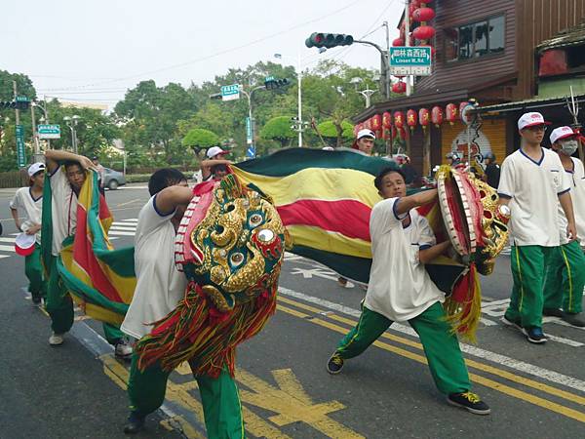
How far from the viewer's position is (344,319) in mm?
6242

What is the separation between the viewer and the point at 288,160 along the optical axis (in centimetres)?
610

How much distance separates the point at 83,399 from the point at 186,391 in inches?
28.7

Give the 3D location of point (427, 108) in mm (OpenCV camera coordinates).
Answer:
(3980, -3261, 17750)

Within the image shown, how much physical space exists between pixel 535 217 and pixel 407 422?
8.31ft

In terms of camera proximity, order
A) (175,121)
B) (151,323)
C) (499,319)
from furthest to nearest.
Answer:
(175,121), (499,319), (151,323)

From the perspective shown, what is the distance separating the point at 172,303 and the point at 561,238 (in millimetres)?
4143

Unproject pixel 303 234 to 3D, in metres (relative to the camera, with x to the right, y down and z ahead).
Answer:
(0.11, 0.14, 5.67)

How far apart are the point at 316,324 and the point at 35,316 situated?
3155 millimetres

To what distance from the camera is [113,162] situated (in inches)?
2066

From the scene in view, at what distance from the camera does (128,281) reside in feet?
12.9

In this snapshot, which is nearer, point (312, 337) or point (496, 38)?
point (312, 337)

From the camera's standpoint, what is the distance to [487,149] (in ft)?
59.3

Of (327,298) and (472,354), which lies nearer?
(472,354)

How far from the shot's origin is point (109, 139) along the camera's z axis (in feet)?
157

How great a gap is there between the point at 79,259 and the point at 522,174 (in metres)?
3.84

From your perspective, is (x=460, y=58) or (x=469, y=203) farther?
(x=460, y=58)

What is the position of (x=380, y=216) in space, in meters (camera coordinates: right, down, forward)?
(0.59, -0.02, 4.05)

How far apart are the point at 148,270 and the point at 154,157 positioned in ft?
184

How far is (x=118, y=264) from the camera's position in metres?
4.02

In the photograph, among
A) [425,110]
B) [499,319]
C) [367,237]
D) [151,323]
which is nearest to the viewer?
[151,323]

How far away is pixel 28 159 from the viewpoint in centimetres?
4781

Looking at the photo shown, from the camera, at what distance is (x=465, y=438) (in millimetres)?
3537
